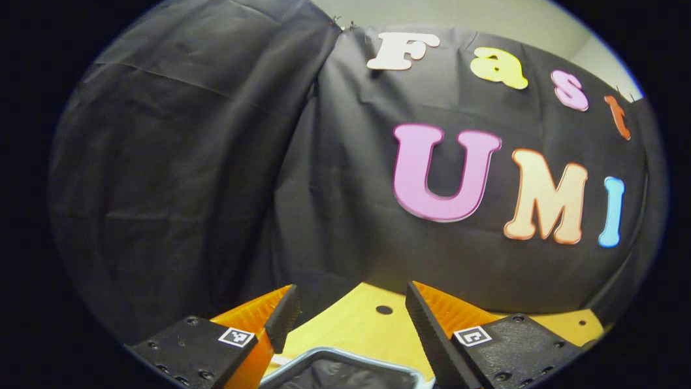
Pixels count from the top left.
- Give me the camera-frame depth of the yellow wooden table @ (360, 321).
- 0.444 m.
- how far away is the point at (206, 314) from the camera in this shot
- 0.454 m.
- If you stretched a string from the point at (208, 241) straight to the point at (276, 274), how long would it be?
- Best guess: 0.351 m.
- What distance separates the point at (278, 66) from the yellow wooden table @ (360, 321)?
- Straight line: 0.926 m.
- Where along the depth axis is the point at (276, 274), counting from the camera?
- The depth is 0.747 m.
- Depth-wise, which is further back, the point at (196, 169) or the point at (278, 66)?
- It's the point at (278, 66).
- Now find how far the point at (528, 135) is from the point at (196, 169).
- It comes to 0.952 m.
